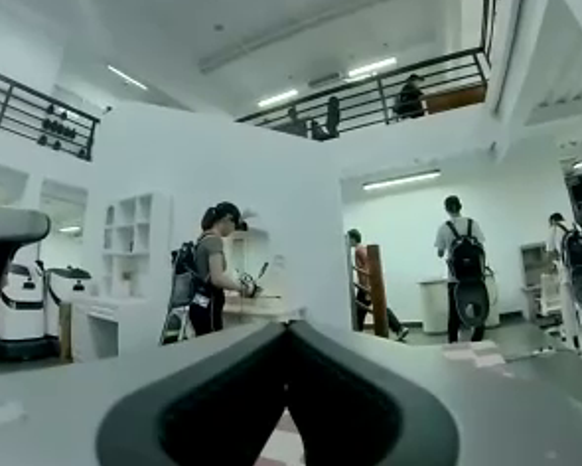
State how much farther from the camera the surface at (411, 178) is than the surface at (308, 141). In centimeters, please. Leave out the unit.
188

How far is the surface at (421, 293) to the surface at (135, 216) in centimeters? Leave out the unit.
380

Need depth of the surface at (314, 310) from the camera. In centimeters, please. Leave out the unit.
233

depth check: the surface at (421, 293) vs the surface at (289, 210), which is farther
surface at (421, 293)

